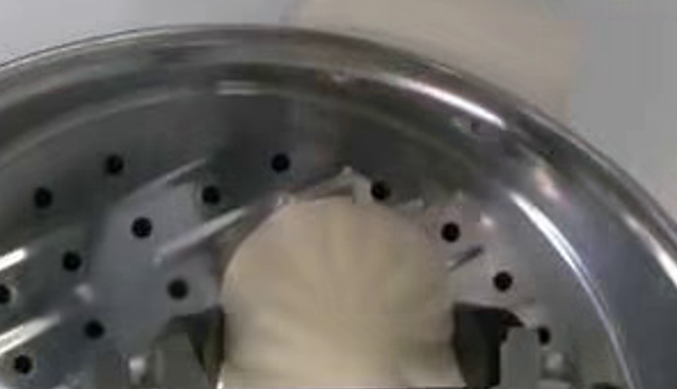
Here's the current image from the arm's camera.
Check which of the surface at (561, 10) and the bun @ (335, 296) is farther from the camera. the surface at (561, 10)
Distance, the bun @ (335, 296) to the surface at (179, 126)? approx. 7 centimetres
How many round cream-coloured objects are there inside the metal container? Just one.
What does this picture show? A round, cream-coloured object with faint pleats, possibly a bun, sits between dark gripper fingertips over a shiny metal pan or steamer with holes in it.
